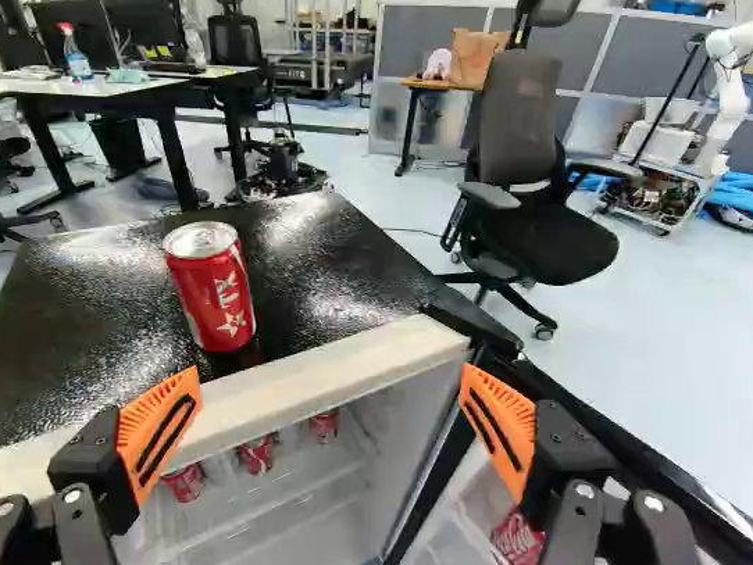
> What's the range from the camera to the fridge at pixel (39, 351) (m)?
0.290
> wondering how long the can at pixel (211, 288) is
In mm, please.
114
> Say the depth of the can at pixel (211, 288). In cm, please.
25.1
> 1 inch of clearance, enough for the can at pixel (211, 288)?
nope
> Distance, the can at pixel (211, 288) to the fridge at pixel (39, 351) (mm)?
181
